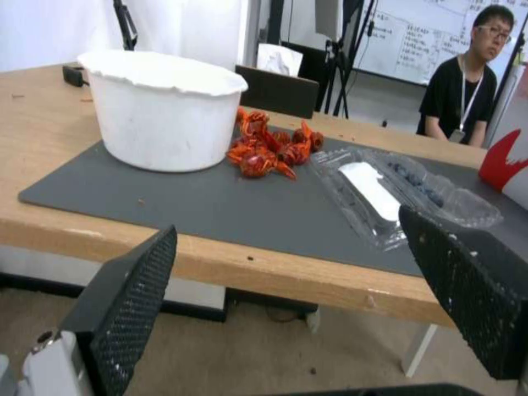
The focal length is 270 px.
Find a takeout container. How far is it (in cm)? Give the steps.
Location: (165, 108)
Endpoints: (93, 99), (232, 127)
Size in pixels = sqrt((232 - 93)**2 + (127 - 99)**2) = 142 px
Physical size ~ 18.0 cm
Depth = focal length * physical size / size in pixels = 270 * 18.0 / 142 = 34.2 cm
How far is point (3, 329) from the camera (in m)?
1.08
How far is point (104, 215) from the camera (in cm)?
27.2
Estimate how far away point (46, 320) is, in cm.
112.5
